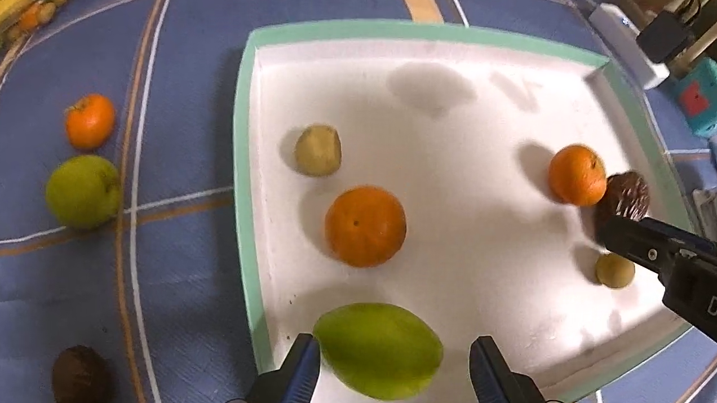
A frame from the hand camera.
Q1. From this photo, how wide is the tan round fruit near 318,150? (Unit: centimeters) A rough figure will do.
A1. Approximately 2 centimeters.

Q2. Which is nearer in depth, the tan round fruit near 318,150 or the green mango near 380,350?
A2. The green mango.

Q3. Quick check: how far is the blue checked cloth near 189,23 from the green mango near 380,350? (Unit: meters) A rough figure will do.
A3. Approximately 0.26 meters.

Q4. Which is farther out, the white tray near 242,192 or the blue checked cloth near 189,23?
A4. The blue checked cloth.

